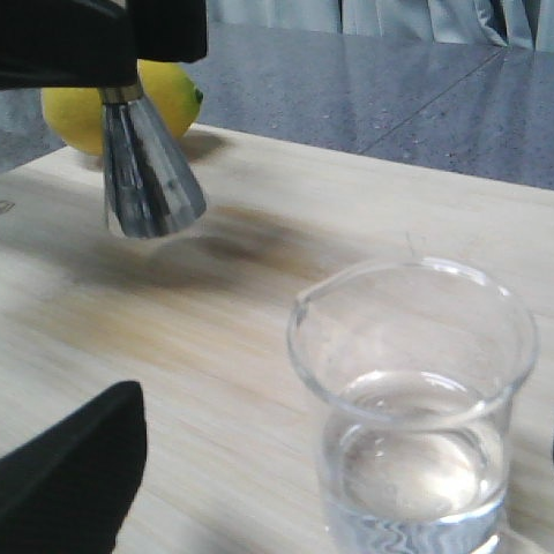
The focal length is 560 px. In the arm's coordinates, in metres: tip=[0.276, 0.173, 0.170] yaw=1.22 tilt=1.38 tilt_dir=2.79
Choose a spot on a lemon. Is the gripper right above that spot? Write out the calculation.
Lemon: pixel (73, 110)
Going straight down, the gripper lands at: (369, 539)
Error right in the picture: about -0.152 m
Error up in the picture: about 0.227 m
Picture right, in the arm's axes = (cos(yaw), sin(yaw)) = (cos(1.22), sin(1.22)) = (0.344, 0.939)
Picture up, in the arm's axes = (-sin(yaw), cos(yaw)) = (-0.939, 0.344)
Move = error right * picture right + error up * picture up = -0.152 * (0.344, 0.939) + 0.227 * (-0.939, 0.344) = (-0.265, -0.065) m
Goal = tip + move = (0.276, 0.173) + (-0.265, -0.065) = (0.011, 0.108) m
Distance to move = sqrt((-0.265)^2 + (-0.065)^2) = 0.273 m
Lined up (within 0.02 m)? 0.273 >= 0.02, so no
